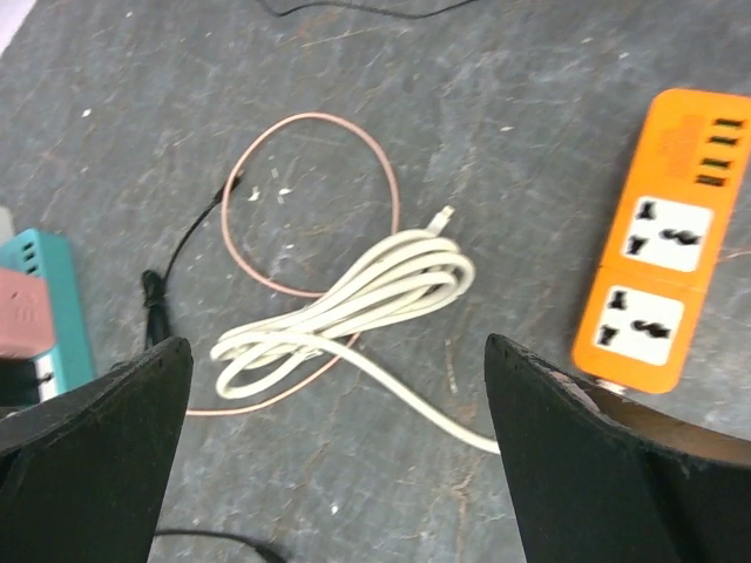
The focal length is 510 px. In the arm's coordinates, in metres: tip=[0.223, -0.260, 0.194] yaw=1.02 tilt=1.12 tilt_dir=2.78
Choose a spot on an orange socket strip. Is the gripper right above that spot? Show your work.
Orange socket strip: at (702, 123)
Where the gripper would land: (442, 367)
Gap right in the image: about 0.146 m
Gap up in the image: about 0.120 m
Image right, in the arm's axes = (cos(yaw), sin(yaw)) = (cos(1.02), sin(1.02)) = (0.523, 0.852)
Image up, in the arm's axes = (-sin(yaw), cos(yaw)) = (-0.852, 0.523)
Move = gap right * image right + gap up * image up = 0.146 * (0.523, 0.852) + 0.120 * (-0.852, 0.523) = (-0.026, 0.187) m
New position = tip + move = (0.223, -0.260) + (-0.026, 0.187) = (0.197, -0.073) m
Length of the move = sqrt((-0.026)^2 + 0.187^2) = 0.189 m
Lined up (within 0.02 m)? 0.189 >= 0.02, so no
